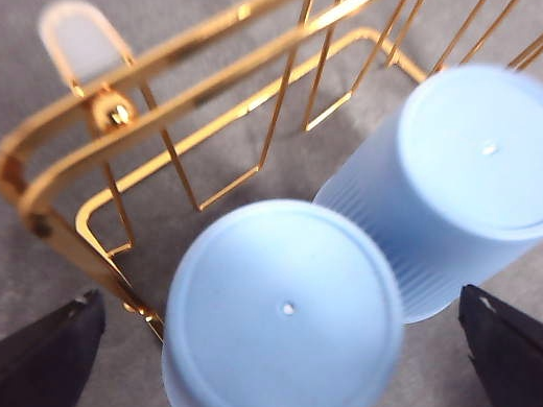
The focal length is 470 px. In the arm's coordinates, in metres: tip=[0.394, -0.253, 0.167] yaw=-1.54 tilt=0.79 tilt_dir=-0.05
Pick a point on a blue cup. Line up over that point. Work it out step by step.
Blue cup: pixel (476, 171)
Where the gripper would land: (287, 301)
Offset right in the picture: about 0.053 m
Offset up in the picture: about 0.036 m
Picture right, in the arm's axes = (cos(yaw), sin(yaw)) = (cos(-1.54), sin(-1.54)) = (0.031, -1.000)
Picture up, in the arm's axes = (-sin(yaw), cos(yaw)) = (1.000, 0.031)
Move = offset right * picture right + offset up * picture up = 0.053 * (0.031, -1.000) + 0.036 * (1.000, 0.031) = (0.038, -0.052) m
Goal = tip + move = (0.394, -0.253) + (0.038, -0.052) = (0.432, -0.305) m
Distance to move = sqrt(0.038^2 + (-0.052)^2) = 0.064 m
Already lined up (within 0.02 m)? 0.064 >= 0.02, so no
